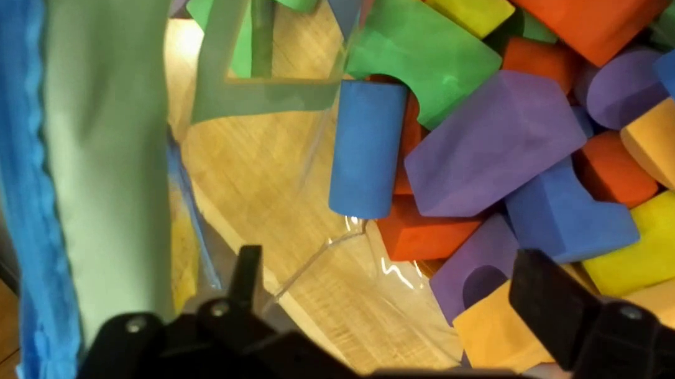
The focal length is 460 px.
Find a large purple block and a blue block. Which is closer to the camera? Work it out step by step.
Large purple block: at (479, 268), depth: about 28.7 cm
Blue block: at (578, 227), depth: about 21.4 cm
Compare the depths: 21.4 < 28.7
Closer: blue block
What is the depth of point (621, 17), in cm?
20.0
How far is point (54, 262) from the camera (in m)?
0.13
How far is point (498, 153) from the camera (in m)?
0.20
